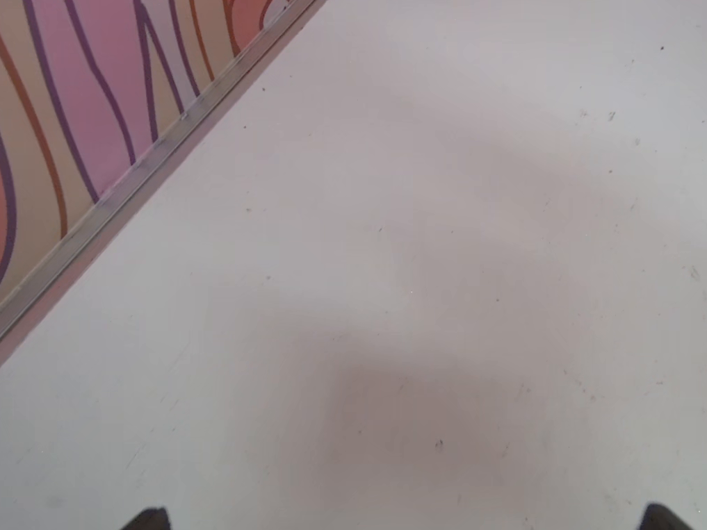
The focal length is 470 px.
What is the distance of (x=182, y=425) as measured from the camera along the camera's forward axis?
0.180 m

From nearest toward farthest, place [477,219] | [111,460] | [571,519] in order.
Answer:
[571,519] < [111,460] < [477,219]

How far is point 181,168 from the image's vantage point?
231 mm

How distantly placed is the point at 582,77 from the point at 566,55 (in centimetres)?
1.6

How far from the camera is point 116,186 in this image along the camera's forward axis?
290 mm

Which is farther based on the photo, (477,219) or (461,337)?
(477,219)

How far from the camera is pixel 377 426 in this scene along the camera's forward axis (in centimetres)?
17.3

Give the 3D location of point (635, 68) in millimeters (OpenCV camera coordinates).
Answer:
(153, -99, 240)

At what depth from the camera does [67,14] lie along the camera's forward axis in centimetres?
22.8

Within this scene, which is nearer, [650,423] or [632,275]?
[650,423]

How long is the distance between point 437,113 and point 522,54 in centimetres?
6.3

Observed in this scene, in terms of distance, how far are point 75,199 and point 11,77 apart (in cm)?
6.8

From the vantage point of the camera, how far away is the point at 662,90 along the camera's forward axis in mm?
232

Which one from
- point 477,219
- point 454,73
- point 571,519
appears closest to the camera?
point 571,519

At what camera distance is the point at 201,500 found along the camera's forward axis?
0.168 metres

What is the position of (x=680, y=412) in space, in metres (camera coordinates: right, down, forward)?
(0.125, 0.053, 0.165)

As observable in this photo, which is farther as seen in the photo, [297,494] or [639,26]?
[639,26]

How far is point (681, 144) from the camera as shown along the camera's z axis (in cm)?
21.7

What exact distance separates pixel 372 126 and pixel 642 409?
16.7 cm

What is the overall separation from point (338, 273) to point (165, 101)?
171 millimetres

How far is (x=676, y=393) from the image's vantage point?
0.168m

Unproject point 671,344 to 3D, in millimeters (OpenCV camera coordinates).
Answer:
(129, 30, 176)
